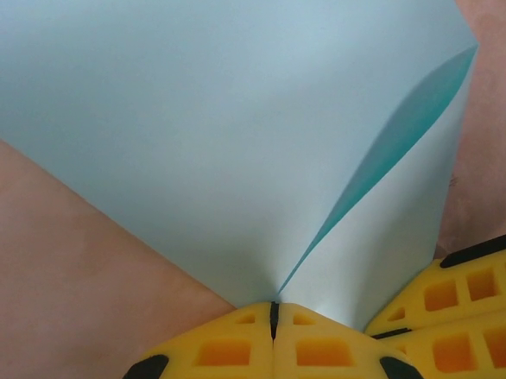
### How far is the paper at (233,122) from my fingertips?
My estimate: 55 millimeters.

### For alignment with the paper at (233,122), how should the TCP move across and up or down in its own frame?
Go 9 millimeters to the left and 54 millimeters up.

